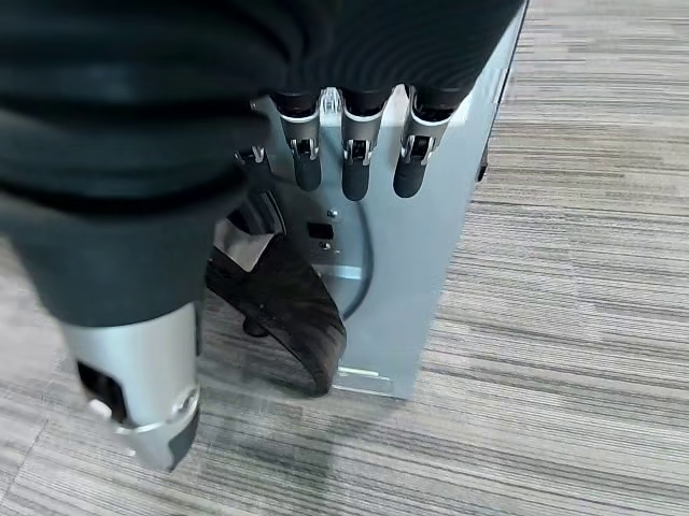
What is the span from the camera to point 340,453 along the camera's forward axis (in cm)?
50.9

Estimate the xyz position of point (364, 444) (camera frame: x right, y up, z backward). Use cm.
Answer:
(5.5, -25.6, -50.9)

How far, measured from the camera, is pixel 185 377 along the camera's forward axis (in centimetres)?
9.5

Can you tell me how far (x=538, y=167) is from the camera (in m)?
0.766

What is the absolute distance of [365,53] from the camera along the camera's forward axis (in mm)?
66

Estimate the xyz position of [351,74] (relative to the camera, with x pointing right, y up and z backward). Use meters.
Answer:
(0.005, 0.041, -0.071)

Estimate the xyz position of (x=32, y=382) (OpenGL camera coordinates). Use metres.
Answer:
(-0.567, -0.209, -0.652)

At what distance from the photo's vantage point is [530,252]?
652 mm

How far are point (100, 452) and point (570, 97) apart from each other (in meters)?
1.289

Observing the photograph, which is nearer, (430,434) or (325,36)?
(325,36)

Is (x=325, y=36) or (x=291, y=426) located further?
(x=291, y=426)

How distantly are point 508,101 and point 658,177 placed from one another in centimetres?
38.9

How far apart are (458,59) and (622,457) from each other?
2.019 feet

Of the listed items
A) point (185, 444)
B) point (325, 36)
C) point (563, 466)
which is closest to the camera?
point (325, 36)

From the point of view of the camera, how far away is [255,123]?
0.064 m

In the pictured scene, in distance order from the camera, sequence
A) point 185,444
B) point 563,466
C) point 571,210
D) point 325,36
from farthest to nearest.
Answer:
point 571,210
point 563,466
point 185,444
point 325,36

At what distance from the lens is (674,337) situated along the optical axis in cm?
53.0

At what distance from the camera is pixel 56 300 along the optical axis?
6.7 cm

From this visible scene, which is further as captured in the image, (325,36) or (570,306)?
(570,306)

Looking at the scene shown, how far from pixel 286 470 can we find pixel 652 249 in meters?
0.745

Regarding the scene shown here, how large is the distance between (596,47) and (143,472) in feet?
4.881

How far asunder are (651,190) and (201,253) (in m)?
0.936

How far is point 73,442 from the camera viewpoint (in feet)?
1.901
